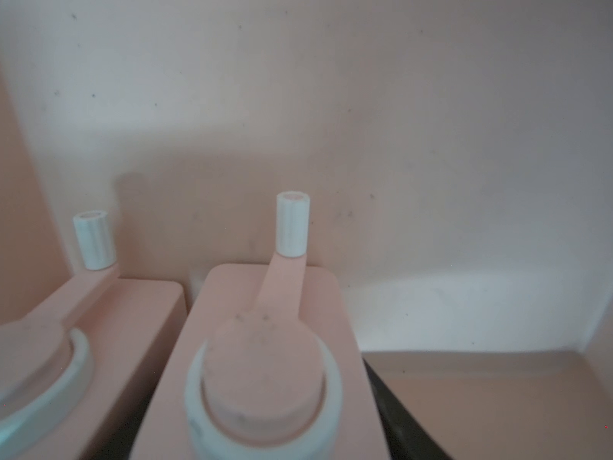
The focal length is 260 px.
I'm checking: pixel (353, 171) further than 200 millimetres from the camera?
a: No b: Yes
a: No
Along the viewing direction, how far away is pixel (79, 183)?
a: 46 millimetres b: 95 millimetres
b: 95 millimetres
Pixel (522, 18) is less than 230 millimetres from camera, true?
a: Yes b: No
a: Yes
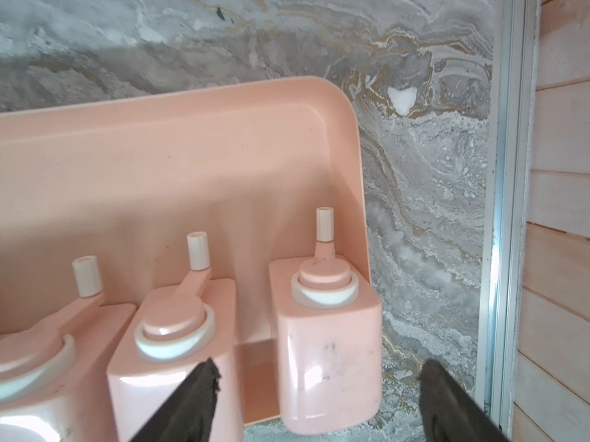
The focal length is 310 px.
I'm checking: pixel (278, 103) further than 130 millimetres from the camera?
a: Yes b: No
a: Yes
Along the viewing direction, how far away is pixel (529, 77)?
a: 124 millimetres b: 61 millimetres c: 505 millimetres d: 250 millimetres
d: 250 millimetres
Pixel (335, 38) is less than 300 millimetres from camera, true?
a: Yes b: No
a: Yes
